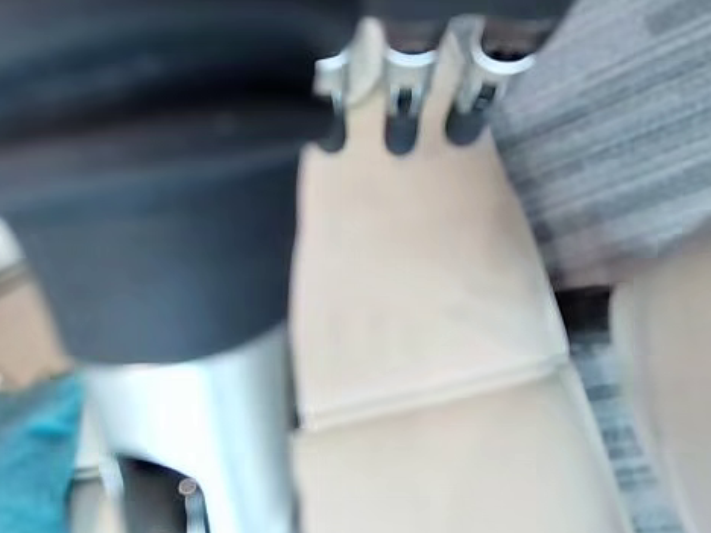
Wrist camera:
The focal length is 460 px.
Prompt: What is the distance between the camera and pixel (110, 391)?
1. 29 mm
2. 61 mm
Response: 2. 61 mm

Prompt: What is the distance between the camera and pixel (266, 316)?
1. 60 mm
2. 29 mm
Response: 1. 60 mm

Prompt: What is the distance between the camera and pixel (88, 25)?
1. 93 mm
2. 47 mm
Response: 2. 47 mm

Prompt: What is the distance between the camera and pixel (679, 96)?
1. 592 mm
2. 385 mm
3. 251 mm
Response: 1. 592 mm

Prompt: What is the distance between the camera and pixel (175, 419)?
1. 30 mm
2. 15 mm
3. 62 mm
4. 7 mm
Response: 3. 62 mm

